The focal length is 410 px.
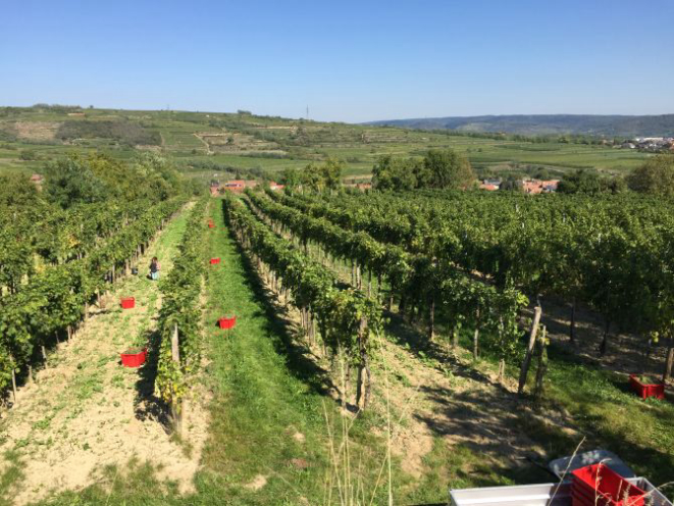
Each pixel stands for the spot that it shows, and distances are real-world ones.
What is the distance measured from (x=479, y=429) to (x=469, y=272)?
40.4 ft

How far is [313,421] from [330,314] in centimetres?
269

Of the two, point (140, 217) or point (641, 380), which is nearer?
point (641, 380)

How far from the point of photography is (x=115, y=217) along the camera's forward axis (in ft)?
106

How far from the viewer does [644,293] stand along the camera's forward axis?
12.2 metres

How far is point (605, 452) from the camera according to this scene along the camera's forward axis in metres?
7.88

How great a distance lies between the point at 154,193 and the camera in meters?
54.7

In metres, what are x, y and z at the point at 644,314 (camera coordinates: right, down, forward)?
(8.95, 1.79, 11.95)

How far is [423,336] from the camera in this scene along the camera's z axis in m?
15.1

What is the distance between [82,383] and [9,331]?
7.87 feet

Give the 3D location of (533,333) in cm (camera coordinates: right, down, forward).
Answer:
(519, 211, 1084)

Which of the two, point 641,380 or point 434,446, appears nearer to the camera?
point 434,446

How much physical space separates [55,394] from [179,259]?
302 inches

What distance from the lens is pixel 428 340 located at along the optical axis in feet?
48.2

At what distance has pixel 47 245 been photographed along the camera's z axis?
70.6 ft

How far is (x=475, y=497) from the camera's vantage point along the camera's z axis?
503cm

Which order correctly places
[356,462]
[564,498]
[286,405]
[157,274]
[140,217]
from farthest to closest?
[140,217] → [157,274] → [286,405] → [356,462] → [564,498]

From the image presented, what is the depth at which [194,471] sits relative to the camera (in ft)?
27.2

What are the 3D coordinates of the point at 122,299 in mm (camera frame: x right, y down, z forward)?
(-9148, 1982, 17578)

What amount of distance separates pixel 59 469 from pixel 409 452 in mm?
7189

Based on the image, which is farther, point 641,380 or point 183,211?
point 183,211

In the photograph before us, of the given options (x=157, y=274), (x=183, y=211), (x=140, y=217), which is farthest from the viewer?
(x=183, y=211)

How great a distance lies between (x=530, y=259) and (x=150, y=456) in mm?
13929
